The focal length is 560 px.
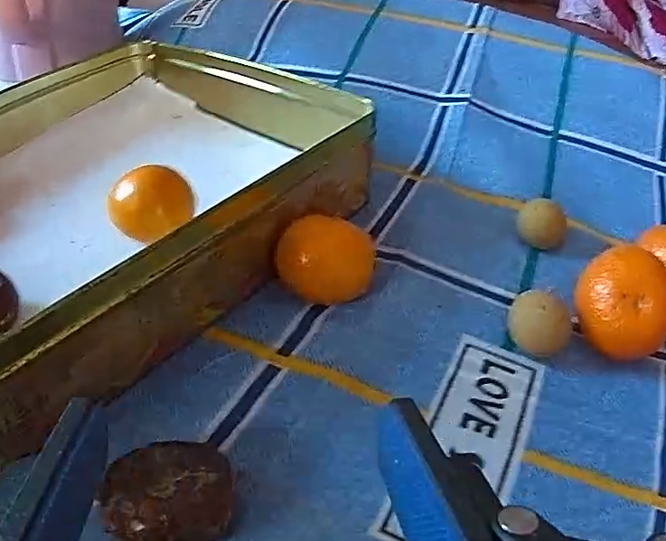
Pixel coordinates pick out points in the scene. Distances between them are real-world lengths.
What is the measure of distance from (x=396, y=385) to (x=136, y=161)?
7.77 inches

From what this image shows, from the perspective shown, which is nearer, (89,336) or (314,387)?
(89,336)

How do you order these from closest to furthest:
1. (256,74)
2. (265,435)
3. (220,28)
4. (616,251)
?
1. (265,435)
2. (616,251)
3. (256,74)
4. (220,28)

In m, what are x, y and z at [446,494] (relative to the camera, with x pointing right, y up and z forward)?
(0.020, -0.036, 0.084)

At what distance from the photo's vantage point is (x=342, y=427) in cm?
18.1

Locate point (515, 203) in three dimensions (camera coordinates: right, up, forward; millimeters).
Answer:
(102, 36, 295)

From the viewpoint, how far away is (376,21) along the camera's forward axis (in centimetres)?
39.8

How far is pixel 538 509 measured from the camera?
160 millimetres

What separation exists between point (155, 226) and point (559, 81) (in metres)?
0.288

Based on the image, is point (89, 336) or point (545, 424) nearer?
point (89, 336)

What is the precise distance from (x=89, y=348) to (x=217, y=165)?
0.160 m

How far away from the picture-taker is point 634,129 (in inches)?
12.69

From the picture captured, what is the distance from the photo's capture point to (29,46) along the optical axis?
36.8 cm

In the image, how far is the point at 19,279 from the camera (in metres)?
0.217

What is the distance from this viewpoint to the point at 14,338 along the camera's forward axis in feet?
0.447

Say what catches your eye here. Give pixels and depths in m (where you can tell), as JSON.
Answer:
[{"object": "mandarin", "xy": [323, 258], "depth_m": 0.214}, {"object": "flat brown water chestnut", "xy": [166, 501]}]

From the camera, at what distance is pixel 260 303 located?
0.226m

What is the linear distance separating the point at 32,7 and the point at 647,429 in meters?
0.450
